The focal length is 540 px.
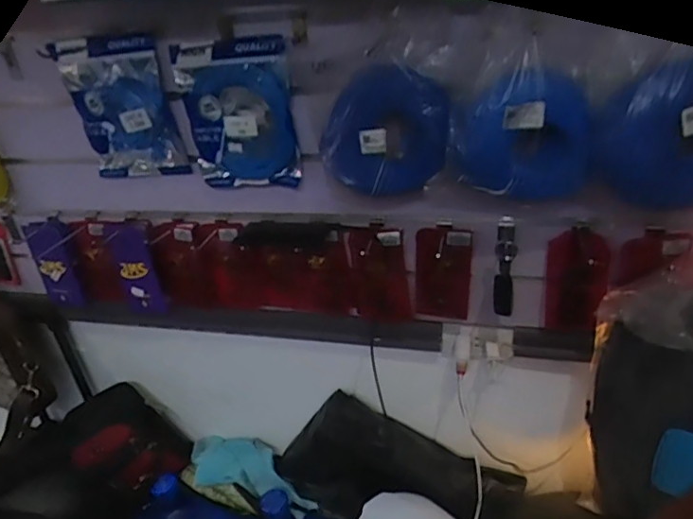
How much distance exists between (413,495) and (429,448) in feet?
0.349

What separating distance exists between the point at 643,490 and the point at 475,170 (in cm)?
61.0

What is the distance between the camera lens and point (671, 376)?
0.789 metres

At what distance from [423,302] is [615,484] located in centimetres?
43.9

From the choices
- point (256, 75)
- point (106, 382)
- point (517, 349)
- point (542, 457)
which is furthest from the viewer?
point (106, 382)

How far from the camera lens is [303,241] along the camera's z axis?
0.930 metres

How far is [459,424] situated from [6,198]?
40.21 inches

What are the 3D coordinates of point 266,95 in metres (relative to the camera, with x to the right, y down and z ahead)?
(-0.125, -0.256, 0.852)

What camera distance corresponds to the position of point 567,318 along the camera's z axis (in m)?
0.855

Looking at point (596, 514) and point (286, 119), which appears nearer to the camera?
point (286, 119)

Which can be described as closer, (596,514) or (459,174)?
(459,174)

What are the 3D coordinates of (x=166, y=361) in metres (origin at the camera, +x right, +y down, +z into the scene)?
(-0.413, 0.234, 1.244)

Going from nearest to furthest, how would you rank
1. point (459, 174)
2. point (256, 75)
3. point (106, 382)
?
1. point (459, 174)
2. point (256, 75)
3. point (106, 382)

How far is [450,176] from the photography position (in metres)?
0.764

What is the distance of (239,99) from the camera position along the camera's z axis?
0.867m

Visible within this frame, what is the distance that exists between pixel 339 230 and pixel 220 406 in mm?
609

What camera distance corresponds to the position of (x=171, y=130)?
919mm

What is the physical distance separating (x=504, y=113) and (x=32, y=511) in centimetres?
121.9

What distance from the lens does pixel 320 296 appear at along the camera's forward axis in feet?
3.218

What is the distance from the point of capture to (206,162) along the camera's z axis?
36.36 inches

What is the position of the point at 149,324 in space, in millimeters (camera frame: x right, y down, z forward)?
(-430, 142, 1184)

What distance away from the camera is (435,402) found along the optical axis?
1.059 metres
